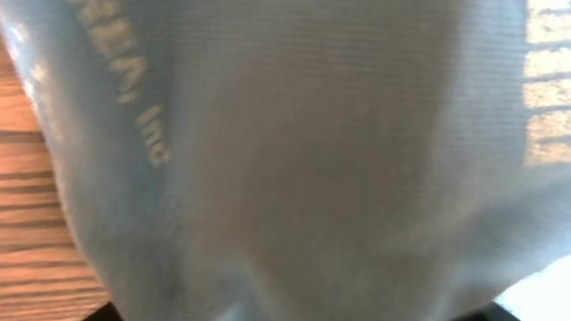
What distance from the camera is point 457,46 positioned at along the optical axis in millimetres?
66

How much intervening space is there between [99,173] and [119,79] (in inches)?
0.86

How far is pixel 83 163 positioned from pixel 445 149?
0.08m

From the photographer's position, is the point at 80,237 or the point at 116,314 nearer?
the point at 116,314

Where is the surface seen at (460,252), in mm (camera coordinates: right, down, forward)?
(43, 22, 86)

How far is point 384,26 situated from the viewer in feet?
0.21

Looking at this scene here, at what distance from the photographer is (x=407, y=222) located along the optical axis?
0.08m

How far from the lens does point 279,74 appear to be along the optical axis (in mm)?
68

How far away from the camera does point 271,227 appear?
0.08 m

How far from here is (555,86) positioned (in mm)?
73

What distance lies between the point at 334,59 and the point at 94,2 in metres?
0.04

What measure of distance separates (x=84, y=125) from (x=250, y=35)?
3.9cm

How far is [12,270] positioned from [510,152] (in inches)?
4.84

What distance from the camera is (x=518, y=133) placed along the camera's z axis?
77 mm

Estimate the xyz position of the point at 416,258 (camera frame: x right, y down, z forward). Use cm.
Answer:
(3.1, 2.3, 8.5)

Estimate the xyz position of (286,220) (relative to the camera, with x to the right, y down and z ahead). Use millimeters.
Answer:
(0, 13, 81)

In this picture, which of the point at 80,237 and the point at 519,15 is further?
the point at 80,237

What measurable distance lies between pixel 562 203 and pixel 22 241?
0.13 m

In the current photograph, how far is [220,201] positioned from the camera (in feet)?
0.26

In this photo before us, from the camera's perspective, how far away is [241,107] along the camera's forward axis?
2.77 inches

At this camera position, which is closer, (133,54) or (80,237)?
(133,54)
